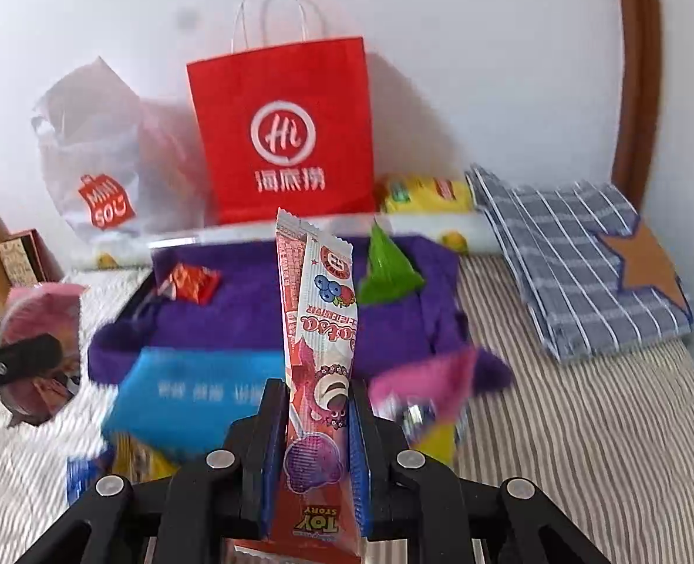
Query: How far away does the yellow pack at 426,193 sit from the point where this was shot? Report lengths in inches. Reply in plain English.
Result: It's about 20.0 in away.
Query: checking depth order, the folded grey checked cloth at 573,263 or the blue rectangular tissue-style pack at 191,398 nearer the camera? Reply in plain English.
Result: The blue rectangular tissue-style pack sits closer.
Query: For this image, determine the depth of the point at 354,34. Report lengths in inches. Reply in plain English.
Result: That's 17.0 in.
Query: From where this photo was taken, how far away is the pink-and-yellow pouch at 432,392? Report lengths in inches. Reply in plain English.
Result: Estimated at 7.6 in.
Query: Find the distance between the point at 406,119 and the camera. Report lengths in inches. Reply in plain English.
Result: About 20.1 in from the camera.
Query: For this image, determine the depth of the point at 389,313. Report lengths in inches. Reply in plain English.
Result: Depth: 14.0 in.
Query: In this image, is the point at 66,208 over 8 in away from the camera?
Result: yep
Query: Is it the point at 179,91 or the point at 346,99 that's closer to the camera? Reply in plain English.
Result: It's the point at 346,99.
